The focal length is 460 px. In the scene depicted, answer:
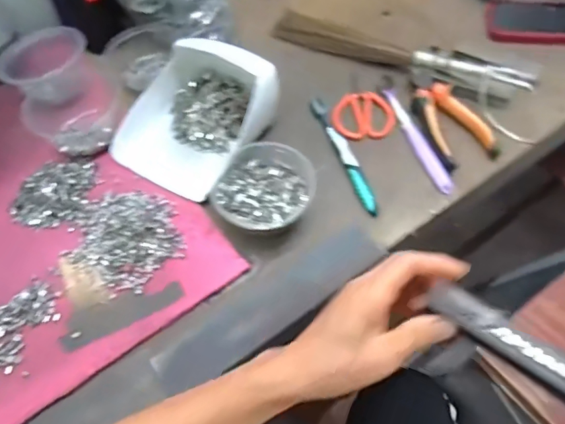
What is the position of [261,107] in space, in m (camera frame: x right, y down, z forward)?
(-0.024, -0.117, 0.519)

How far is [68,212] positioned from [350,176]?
0.320 meters

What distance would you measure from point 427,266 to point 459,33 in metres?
0.450

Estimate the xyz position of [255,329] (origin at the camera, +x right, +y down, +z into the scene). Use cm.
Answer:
(-2.6, 11.2, 44.1)

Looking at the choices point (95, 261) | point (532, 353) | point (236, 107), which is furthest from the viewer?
point (236, 107)

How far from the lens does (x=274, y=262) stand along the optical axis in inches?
18.75

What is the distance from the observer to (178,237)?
48.3cm

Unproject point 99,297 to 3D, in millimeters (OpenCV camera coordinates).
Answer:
(-182, 85, 452)

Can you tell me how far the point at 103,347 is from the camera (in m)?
0.428

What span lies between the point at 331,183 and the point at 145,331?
0.824 ft

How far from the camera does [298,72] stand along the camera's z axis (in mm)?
603

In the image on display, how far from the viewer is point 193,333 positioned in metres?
0.442

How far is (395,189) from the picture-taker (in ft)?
1.716

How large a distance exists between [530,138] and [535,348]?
0.311 metres

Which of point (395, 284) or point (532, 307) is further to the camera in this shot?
point (532, 307)

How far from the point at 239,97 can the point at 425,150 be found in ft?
0.750

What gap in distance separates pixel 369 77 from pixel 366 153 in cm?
12.1

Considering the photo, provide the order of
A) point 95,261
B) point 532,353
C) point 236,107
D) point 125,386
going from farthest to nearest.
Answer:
point 236,107 → point 95,261 → point 125,386 → point 532,353

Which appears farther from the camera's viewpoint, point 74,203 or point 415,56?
point 415,56

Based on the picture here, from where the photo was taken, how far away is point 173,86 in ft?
1.877

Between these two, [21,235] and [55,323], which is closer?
[55,323]

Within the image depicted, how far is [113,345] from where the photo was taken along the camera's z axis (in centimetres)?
43.1

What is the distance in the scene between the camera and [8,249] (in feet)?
1.582
